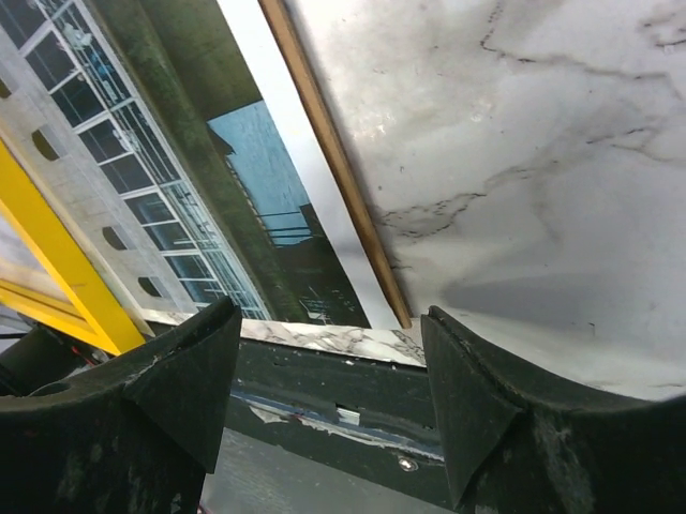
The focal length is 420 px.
Sideways adjustment for the yellow bar at (25, 208)? Roughly is fine. From here, 193mm left.
How far is the yellow bar at (25, 208) beyond where the jaws currently end, along the gripper axis? Roughly is fine. Approx. 111mm.
